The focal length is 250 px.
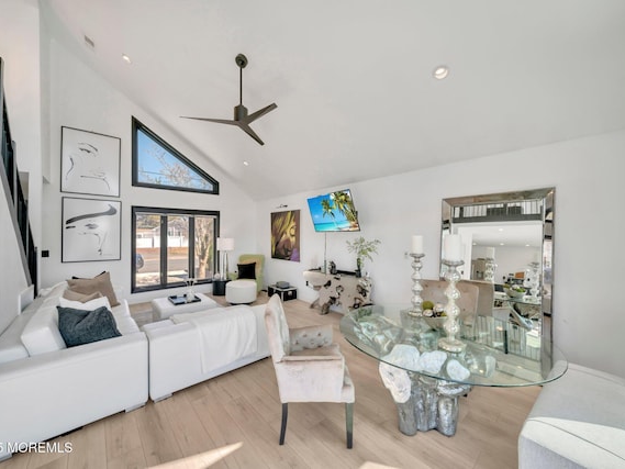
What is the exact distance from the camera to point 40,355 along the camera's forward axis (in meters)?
1.78

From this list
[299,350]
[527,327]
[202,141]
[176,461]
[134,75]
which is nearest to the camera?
[176,461]

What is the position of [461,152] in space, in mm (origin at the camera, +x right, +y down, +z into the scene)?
(1861, -1024, 3158)

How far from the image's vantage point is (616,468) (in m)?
1.08

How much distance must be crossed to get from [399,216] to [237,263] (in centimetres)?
436

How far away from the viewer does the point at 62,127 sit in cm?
454

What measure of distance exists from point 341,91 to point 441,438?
132 inches

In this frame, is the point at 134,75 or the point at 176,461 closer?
the point at 176,461

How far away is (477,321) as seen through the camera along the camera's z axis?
95.3 inches

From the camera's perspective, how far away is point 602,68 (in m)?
1.97

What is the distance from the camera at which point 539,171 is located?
271 centimetres

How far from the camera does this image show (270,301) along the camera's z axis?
2.05m

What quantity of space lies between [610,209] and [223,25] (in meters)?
4.19

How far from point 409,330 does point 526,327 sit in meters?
1.43

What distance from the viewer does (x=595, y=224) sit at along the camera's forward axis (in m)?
2.41

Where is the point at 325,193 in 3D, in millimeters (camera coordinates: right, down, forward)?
(263, -802, 5038)

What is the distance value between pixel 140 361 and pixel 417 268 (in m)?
2.55

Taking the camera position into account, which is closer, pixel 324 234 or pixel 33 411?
pixel 33 411

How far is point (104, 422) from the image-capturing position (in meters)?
1.93

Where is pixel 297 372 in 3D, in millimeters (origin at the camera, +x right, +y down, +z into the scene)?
(-102, 929, 1708)

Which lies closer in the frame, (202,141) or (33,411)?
(33,411)

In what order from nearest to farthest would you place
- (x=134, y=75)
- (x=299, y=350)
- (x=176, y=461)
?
(x=176, y=461) < (x=299, y=350) < (x=134, y=75)

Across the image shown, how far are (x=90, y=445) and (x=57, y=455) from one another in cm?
17
